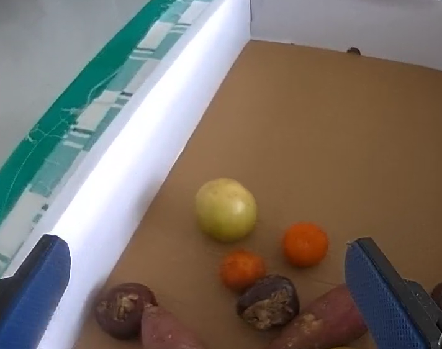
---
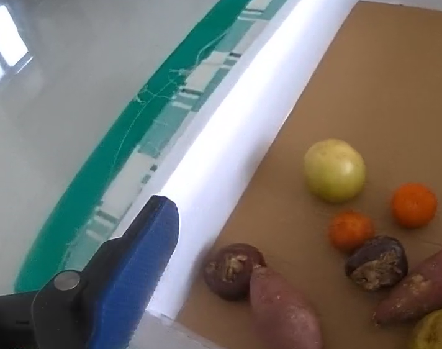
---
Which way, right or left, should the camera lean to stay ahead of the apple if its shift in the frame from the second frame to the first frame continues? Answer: left
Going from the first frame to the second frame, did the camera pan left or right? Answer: left
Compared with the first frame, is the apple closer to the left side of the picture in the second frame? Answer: no
